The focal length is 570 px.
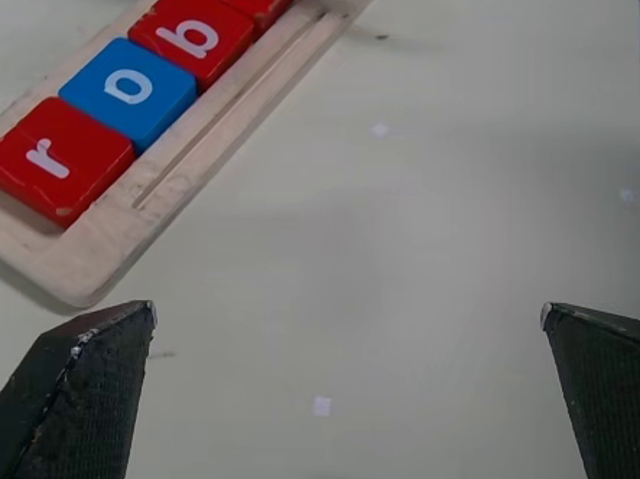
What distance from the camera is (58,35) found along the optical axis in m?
0.185

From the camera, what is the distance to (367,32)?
8.34 inches

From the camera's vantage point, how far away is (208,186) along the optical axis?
170mm

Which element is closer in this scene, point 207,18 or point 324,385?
point 324,385

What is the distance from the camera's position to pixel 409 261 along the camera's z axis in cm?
17.0

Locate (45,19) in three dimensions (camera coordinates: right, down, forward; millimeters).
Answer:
(-90, -72, 187)

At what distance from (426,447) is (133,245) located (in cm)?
9.5

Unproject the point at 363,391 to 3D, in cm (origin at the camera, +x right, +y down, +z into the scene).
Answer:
(1.1, 4.0, 14.8)

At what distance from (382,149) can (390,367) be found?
7.3 centimetres

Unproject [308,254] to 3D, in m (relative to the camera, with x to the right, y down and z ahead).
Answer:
(-0.003, 0.005, 0.166)

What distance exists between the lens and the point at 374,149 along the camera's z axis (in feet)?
0.617

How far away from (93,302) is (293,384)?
0.057 metres

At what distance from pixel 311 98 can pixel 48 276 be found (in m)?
0.100

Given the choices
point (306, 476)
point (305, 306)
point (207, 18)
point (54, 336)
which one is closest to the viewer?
point (54, 336)

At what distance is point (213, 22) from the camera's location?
0.191m

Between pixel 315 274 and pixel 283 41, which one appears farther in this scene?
pixel 283 41

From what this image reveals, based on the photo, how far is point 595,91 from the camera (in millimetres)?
217

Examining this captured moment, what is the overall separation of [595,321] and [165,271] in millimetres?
109

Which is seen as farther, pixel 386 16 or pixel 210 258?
pixel 386 16

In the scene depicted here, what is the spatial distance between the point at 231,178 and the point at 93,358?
0.106 metres

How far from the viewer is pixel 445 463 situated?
0.465ft

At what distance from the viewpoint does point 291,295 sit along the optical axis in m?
0.159

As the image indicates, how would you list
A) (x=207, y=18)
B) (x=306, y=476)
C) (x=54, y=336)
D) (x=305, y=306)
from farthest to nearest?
(x=207, y=18), (x=305, y=306), (x=306, y=476), (x=54, y=336)
